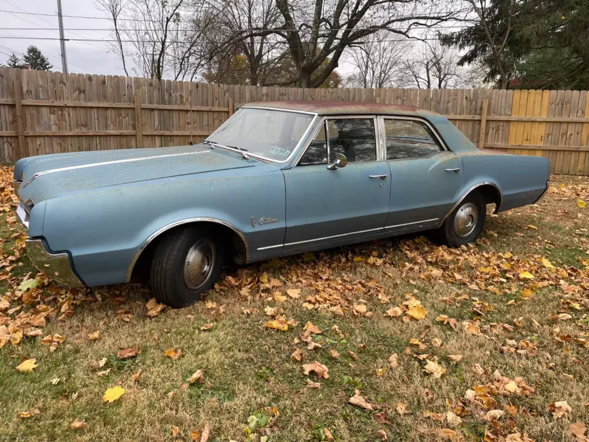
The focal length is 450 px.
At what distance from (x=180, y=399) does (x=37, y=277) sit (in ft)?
6.98

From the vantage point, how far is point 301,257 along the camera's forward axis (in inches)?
189

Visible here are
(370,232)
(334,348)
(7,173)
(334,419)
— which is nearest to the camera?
(334,419)

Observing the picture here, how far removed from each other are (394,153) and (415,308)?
163 cm

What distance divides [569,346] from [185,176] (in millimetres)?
3072

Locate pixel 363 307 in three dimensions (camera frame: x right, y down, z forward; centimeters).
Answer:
(57, 71, 374)

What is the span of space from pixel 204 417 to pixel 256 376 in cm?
46

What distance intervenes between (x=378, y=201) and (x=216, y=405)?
2529mm

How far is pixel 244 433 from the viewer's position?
2.35m

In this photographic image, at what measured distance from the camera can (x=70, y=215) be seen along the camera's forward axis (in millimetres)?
2900

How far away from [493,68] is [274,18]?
10544 millimetres

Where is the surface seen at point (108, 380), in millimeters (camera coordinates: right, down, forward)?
(-1109, 951, 2695)

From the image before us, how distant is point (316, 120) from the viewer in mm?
4098

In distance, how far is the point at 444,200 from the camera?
487 centimetres

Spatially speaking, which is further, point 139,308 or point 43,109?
point 43,109

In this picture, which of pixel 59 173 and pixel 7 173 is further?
pixel 7 173

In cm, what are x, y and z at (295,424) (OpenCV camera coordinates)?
(1, 110, 244)

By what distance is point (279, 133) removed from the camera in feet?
13.9

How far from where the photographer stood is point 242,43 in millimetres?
22875

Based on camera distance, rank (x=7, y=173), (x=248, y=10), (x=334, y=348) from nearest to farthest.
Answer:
(x=334, y=348) → (x=7, y=173) → (x=248, y=10)

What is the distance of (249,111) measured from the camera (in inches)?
188

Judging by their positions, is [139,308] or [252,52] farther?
[252,52]

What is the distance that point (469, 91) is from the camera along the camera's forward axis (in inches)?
440
